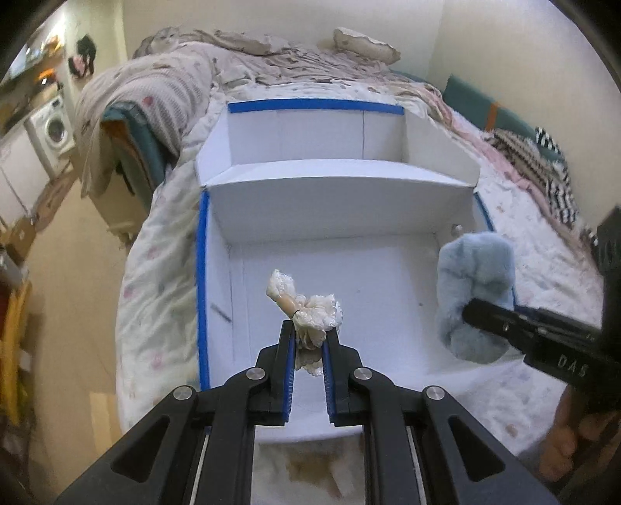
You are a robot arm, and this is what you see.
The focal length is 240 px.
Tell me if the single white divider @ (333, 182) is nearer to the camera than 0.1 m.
Nope
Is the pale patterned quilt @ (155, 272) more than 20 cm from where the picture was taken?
Yep
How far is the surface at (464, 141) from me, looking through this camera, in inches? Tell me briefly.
The camera sees the surface at (464, 141) at a depth of 28.8 in.
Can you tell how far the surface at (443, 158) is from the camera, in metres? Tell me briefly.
The camera sees the surface at (443, 158) at a depth of 0.315 m.
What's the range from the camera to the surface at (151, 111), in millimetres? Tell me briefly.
Along the camera's viewing axis, the surface at (151, 111) is 324 mm out.
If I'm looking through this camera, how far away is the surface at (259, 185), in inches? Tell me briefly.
From where the picture was taken, the surface at (259, 185) is about 8.8 in away.
